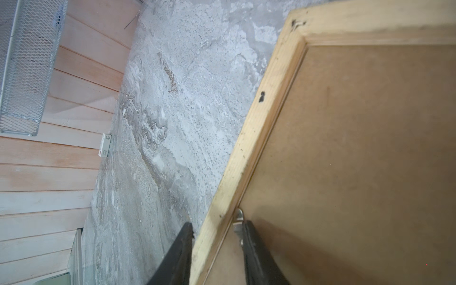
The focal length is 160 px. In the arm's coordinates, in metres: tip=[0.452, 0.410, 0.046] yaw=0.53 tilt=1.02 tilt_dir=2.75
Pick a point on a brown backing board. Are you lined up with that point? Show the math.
Brown backing board: pixel (349, 201)
Spot straight below the gripper: (231, 226)
Offset right in the picture: about 0.064 m
Offset up in the picture: about 0.017 m
Picture right, in the arm's axes = (cos(yaw), sin(yaw)) = (cos(0.53), sin(0.53)) = (0.863, 0.506)
Picture up, in the arm's axes = (-sin(yaw), cos(yaw)) = (-0.506, 0.863)
Move = offset right * picture right + offset up * picture up = 0.064 * (0.863, 0.506) + 0.017 * (-0.506, 0.863) = (0.047, 0.047) m
New position = tip + move = (0.452, 0.410) + (0.047, 0.047) = (0.499, 0.457) m
Distance to move = sqrt(0.047^2 + 0.047^2) = 0.066 m
Lined up (within 0.02 m)? 0.066 >= 0.02, so no
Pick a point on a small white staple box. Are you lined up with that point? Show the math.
Small white staple box: pixel (105, 144)
Spot straight below the gripper: (231, 226)
Offset right in the picture: about -0.406 m
Offset up in the picture: about 0.129 m
Picture right, in the arm's axes = (cos(yaw), sin(yaw)) = (cos(0.53), sin(0.53)) = (0.863, 0.506)
Picture up, in the arm's axes = (-sin(yaw), cos(yaw)) = (-0.506, 0.863)
Move = offset right * picture right + offset up * picture up = -0.406 * (0.863, 0.506) + 0.129 * (-0.506, 0.863) = (-0.416, -0.094) m
New position = tip + move = (0.452, 0.410) + (-0.416, -0.094) = (0.036, 0.316) m
Distance to move = sqrt((-0.416)^2 + (-0.094)^2) = 0.426 m
Lined up (within 0.02 m)? 0.426 >= 0.02, so no
